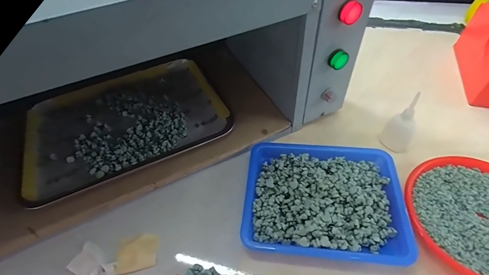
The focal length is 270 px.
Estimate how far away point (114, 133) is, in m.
0.49
